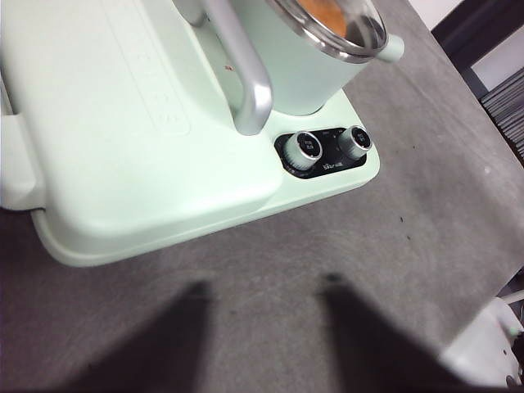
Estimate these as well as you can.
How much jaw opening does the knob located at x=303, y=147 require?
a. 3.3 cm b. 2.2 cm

a

